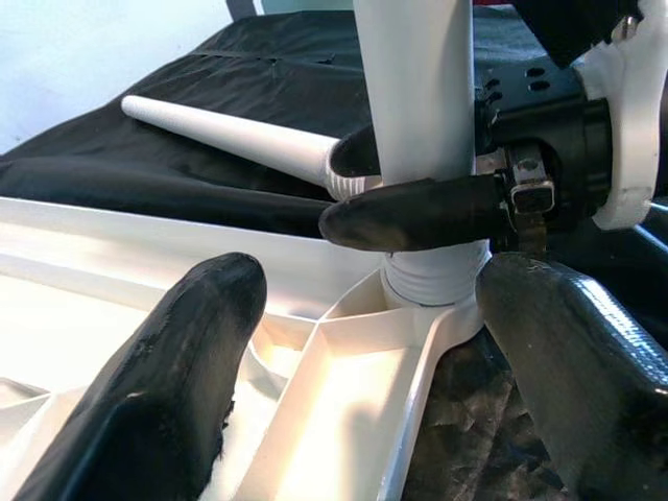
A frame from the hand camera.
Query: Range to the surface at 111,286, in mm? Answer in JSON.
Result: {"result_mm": 248}
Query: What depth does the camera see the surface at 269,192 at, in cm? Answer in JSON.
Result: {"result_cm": 32.3}
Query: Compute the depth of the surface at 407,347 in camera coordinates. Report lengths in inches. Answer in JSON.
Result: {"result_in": 7.5}
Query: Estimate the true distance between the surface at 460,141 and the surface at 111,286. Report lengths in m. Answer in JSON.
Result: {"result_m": 0.213}
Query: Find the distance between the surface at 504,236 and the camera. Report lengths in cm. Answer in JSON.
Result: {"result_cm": 14.4}
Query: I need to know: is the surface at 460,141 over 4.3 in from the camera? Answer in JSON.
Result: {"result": true}
